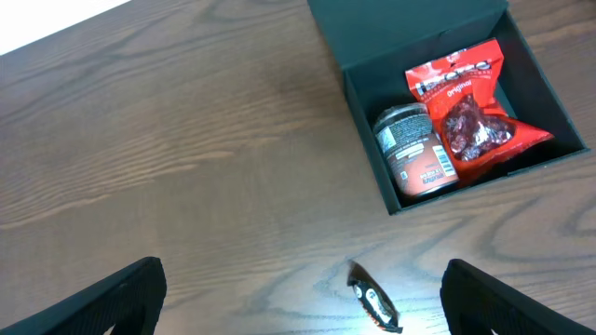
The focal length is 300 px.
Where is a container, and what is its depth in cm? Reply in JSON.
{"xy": [413, 149], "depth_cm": 34.2}
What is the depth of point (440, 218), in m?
0.385
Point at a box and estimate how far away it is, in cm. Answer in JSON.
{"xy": [387, 35], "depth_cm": 36.9}
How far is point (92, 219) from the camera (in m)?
0.480
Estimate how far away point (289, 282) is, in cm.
40.6
